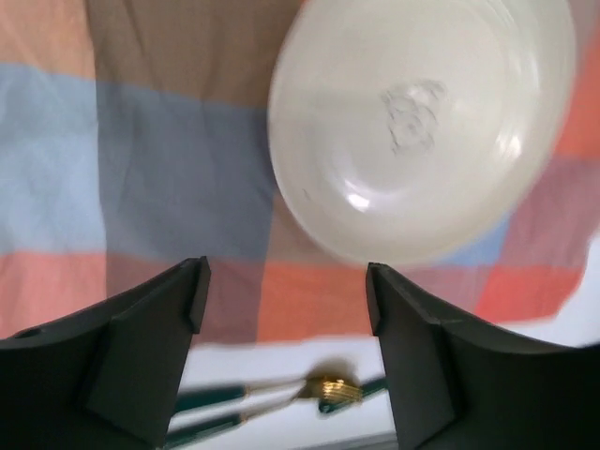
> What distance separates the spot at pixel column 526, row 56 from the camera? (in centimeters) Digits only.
23.8
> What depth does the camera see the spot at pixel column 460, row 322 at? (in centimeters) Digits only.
8.6
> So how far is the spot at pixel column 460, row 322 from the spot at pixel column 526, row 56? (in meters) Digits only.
0.230
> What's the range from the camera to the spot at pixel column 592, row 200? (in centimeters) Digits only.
31.5
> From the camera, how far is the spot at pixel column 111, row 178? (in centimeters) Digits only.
20.3
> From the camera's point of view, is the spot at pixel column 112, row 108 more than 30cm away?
No.
